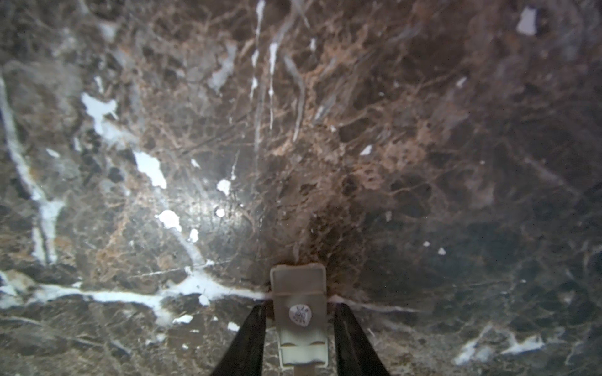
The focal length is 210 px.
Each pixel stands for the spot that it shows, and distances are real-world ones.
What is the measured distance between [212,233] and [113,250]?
45mm

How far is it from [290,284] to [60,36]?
0.114 m

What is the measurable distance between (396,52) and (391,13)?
0.035 ft

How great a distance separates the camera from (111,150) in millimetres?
79

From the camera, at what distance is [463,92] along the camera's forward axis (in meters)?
0.073

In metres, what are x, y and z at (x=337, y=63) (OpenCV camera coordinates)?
(0.013, -0.041, 0.071)

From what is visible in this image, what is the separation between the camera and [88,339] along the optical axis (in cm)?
10.5

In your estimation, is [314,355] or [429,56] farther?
[314,355]

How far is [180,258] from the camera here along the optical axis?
0.092 meters

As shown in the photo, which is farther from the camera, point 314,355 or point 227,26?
point 314,355

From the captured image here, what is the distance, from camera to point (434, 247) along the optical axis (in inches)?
3.55

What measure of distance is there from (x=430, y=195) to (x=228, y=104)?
0.084 m

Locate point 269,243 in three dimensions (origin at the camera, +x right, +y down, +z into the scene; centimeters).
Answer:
(-1.2, 2.0, 9.0)

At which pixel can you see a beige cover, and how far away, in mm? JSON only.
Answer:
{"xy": [298, 283], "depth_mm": 90}

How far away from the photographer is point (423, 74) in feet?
0.236

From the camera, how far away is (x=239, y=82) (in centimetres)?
7.3

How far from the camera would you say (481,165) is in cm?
8.0
